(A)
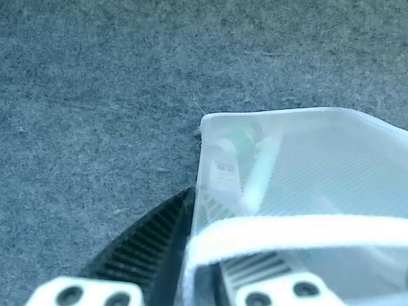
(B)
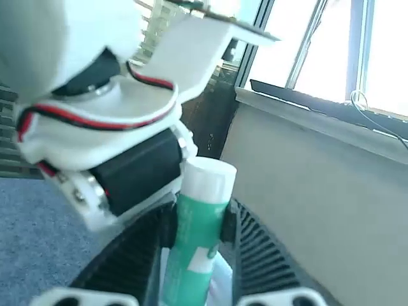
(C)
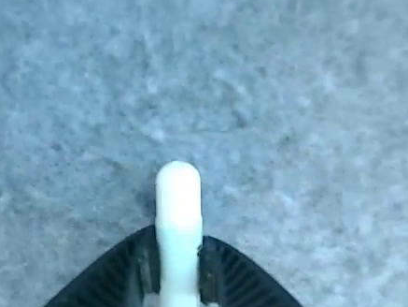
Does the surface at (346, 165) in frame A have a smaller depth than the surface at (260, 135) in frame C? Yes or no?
No.
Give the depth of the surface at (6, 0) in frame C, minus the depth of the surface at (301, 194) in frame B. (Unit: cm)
-40.6 centimeters.
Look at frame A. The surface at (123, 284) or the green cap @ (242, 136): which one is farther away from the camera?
The green cap @ (242, 136).
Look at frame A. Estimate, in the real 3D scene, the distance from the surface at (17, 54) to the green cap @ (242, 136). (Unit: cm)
20.4 centimeters.
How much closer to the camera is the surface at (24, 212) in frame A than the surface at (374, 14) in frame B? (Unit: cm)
51.1 centimeters.
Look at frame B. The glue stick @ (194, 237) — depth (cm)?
11.6 centimeters.
